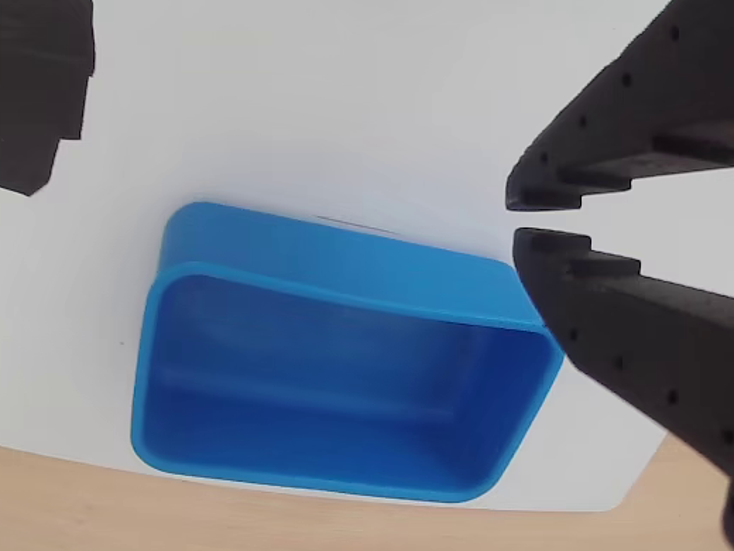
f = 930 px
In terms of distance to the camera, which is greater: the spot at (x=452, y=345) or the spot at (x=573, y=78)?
The spot at (x=452, y=345)
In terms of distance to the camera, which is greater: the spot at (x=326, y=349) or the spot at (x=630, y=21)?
The spot at (x=326, y=349)
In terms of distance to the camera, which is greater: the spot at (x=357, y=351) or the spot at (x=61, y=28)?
The spot at (x=357, y=351)
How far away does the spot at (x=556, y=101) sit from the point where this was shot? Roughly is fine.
33 cm
